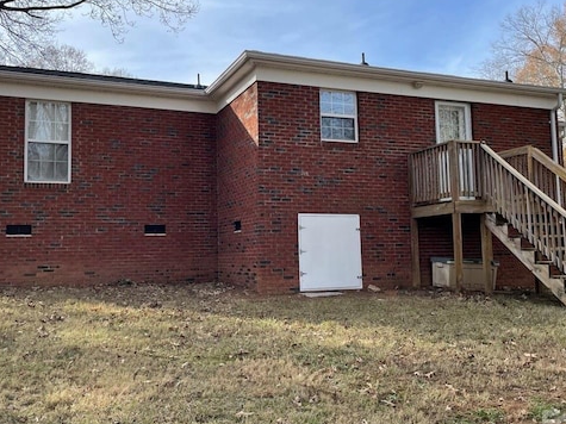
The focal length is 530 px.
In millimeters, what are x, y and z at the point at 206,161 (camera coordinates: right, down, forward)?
(-1701, -1134, 11892)

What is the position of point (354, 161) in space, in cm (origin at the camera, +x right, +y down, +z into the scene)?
(142, -101, 1056)

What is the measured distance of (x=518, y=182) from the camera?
8.80 meters

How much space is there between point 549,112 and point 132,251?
9959 millimetres

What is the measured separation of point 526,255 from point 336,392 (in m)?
5.72

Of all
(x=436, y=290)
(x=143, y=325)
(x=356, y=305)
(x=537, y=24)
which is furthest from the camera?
(x=537, y=24)

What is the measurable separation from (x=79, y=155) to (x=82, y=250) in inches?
76.1

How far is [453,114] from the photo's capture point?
11680mm

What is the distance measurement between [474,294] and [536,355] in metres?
4.24

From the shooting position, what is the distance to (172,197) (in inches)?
453

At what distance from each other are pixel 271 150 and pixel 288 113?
0.82m

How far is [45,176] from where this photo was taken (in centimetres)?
1067

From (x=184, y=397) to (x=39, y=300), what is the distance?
211 inches

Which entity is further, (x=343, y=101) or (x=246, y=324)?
(x=343, y=101)

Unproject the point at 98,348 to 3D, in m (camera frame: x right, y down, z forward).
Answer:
(-1.95, 1.44, 5.70)

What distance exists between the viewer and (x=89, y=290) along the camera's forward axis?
9973 mm

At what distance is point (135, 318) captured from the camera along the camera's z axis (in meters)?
7.25

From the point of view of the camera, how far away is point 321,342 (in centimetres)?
597

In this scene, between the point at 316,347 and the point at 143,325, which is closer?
the point at 316,347

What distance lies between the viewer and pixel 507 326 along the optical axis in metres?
6.72

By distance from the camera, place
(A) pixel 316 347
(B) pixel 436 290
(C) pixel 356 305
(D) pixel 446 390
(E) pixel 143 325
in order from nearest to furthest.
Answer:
1. (D) pixel 446 390
2. (A) pixel 316 347
3. (E) pixel 143 325
4. (C) pixel 356 305
5. (B) pixel 436 290

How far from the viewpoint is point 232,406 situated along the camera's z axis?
4050 mm

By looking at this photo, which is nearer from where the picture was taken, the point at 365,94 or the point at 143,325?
the point at 143,325
